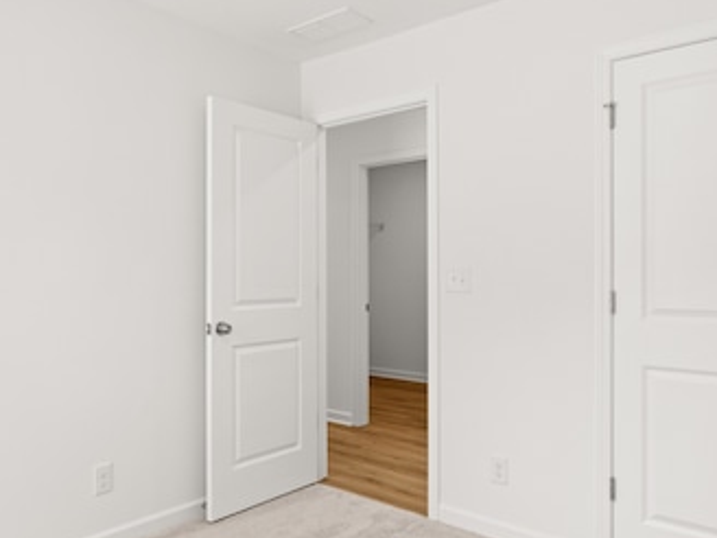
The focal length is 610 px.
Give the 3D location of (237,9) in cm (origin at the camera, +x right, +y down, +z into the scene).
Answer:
(-59, -123, 300)

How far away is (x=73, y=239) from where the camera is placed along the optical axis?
102 inches

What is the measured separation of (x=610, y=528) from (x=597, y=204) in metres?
1.34

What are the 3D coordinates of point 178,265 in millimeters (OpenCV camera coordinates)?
(-904, -9, 3005)

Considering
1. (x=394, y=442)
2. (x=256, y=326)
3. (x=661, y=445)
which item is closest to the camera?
(x=661, y=445)

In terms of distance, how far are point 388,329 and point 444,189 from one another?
4600 millimetres

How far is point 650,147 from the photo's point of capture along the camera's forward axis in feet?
8.32

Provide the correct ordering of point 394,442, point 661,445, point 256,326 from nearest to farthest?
point 661,445 < point 256,326 < point 394,442

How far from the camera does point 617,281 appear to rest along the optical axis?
259cm

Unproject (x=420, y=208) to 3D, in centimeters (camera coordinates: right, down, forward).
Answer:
(71, -68, 733)

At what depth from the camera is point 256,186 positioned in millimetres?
3276

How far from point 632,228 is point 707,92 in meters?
0.55

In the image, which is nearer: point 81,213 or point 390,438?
point 81,213

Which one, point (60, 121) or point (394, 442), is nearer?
point (60, 121)

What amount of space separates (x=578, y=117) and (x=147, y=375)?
2.25m

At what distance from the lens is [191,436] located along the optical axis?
3.03 metres

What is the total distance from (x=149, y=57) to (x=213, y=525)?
90.0 inches

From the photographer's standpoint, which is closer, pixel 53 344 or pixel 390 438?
pixel 53 344

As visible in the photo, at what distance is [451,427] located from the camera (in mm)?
3043

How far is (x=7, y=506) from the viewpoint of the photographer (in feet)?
7.61

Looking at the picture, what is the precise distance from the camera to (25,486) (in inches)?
93.5

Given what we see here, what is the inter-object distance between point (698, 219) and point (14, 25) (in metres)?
2.78

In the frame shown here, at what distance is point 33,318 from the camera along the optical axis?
244cm
